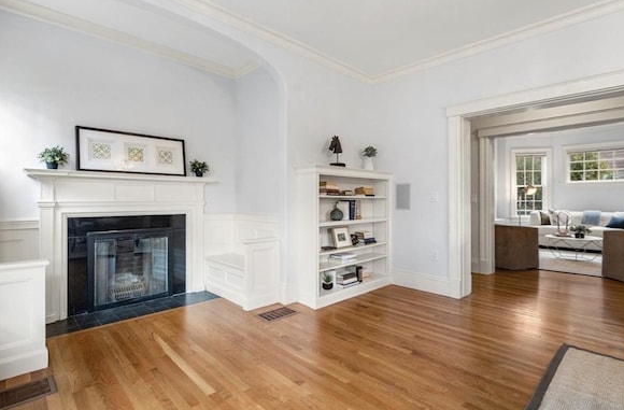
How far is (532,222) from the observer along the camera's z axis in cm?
800

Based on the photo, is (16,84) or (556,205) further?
(556,205)

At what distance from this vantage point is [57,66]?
3.16m

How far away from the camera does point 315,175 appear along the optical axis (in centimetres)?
344

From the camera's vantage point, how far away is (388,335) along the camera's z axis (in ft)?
9.16

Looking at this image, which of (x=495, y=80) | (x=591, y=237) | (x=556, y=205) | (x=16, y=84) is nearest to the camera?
(x=16, y=84)

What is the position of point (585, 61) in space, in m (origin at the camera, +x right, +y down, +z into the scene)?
(2.45, -1.28, 2.97)

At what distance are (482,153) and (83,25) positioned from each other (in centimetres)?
543

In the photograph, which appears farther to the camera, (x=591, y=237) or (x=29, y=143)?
(x=591, y=237)

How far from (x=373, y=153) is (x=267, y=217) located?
1.60 m

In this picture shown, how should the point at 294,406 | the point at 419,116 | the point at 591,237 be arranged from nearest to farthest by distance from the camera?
1. the point at 294,406
2. the point at 419,116
3. the point at 591,237

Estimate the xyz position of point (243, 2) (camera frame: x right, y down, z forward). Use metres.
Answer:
(-0.59, -1.75, 2.82)

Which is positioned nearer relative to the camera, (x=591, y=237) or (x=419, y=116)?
(x=419, y=116)

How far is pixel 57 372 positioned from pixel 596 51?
4893mm

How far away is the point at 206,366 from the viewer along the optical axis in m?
2.28

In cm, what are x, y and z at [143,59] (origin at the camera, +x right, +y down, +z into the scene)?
(-190, -164, 369)

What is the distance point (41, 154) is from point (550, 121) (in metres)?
6.18

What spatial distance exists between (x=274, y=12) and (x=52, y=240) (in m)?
2.93

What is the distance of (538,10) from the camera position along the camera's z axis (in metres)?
2.92

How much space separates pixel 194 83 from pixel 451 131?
3.17m

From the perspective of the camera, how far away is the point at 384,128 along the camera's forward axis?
4.48 meters

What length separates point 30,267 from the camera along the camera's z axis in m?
2.20

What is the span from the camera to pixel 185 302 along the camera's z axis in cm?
364
